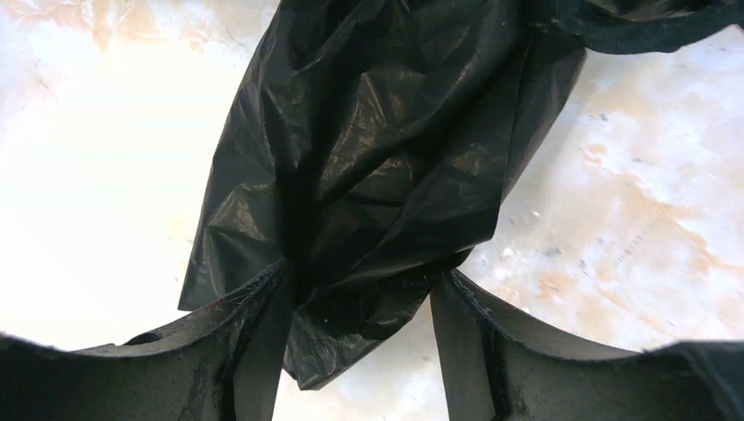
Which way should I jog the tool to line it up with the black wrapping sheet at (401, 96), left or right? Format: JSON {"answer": "right"}
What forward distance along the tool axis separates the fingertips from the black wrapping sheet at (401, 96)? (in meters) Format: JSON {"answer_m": 0.018}
